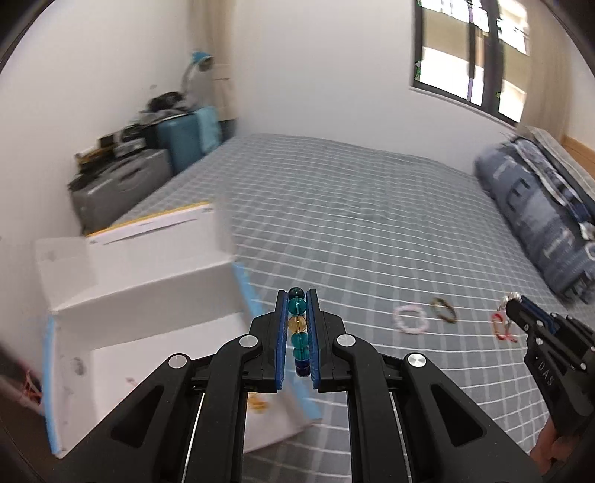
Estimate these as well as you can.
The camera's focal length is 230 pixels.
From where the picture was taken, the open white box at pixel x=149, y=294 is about 26.9 cm away.
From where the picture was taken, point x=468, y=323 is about 35.2 cm away.
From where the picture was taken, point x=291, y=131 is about 116.7 cm away.
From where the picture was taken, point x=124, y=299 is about 25.1 cm away.
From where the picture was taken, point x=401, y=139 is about 102.8 cm away.
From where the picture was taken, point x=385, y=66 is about 81.9 cm away.
